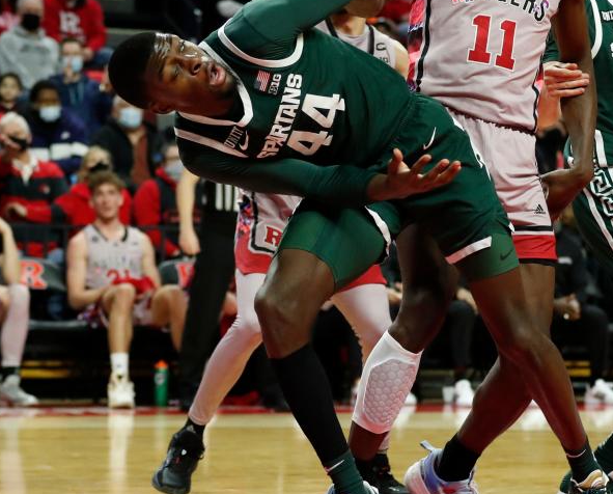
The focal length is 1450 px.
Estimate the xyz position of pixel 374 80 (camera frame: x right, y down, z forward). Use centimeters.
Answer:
(19, -46, 404)

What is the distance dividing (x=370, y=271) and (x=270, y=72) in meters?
2.11

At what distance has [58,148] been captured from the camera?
12.1 meters

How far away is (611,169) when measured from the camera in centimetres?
484

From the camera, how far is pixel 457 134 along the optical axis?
418 cm

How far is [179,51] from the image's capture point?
12.3 ft

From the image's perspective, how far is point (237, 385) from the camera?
36.0 ft

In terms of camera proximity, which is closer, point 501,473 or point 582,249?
point 501,473

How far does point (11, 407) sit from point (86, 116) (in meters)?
3.22

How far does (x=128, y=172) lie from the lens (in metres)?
12.2

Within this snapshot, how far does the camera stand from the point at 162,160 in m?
12.2

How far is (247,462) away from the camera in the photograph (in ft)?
22.1

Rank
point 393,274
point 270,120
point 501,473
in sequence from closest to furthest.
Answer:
point 270,120 < point 501,473 < point 393,274

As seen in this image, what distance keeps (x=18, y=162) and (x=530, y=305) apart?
753 centimetres

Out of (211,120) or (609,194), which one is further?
(609,194)

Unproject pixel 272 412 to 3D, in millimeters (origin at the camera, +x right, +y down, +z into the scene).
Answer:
(-236, 1149, 10152)

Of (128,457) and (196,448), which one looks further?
(128,457)

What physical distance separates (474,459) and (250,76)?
1497 mm

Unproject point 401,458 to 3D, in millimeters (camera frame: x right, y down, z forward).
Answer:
(447, 987, 6805)

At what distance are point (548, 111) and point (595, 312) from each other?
22.5 feet

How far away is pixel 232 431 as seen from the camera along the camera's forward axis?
8493 mm

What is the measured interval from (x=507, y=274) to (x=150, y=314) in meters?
6.97

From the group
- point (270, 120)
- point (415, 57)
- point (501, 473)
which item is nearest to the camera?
point (270, 120)
